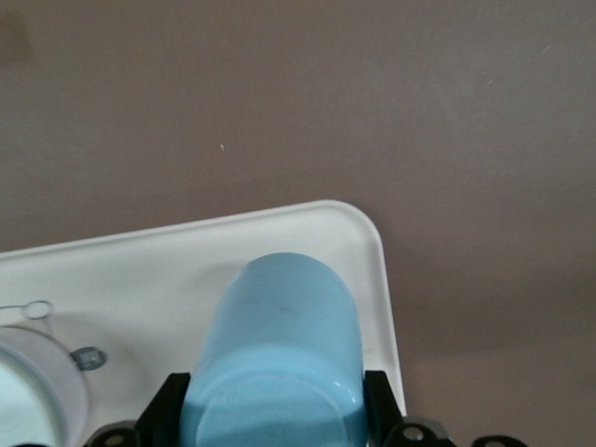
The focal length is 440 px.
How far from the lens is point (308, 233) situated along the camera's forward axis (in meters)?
0.28

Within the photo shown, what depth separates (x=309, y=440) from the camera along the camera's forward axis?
125mm

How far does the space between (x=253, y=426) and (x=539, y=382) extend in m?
0.25

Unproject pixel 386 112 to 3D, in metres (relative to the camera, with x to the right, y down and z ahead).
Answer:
(0.055, -0.069, 0.273)

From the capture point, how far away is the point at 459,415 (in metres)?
0.29

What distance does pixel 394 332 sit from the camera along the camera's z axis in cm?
28.7

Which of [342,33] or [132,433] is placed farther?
[342,33]

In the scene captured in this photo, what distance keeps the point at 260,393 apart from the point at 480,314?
0.688 ft

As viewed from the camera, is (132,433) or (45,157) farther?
(45,157)

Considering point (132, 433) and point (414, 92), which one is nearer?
point (132, 433)

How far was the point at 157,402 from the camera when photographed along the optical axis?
5.35 inches

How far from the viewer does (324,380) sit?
124 millimetres

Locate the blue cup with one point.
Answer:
(276, 373)

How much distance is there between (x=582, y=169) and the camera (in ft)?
0.91

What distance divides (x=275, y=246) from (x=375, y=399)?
157 mm

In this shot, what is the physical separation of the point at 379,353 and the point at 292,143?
5.80 inches

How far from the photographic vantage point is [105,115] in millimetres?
274

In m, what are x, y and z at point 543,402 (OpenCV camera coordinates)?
(0.166, 0.121, 0.292)
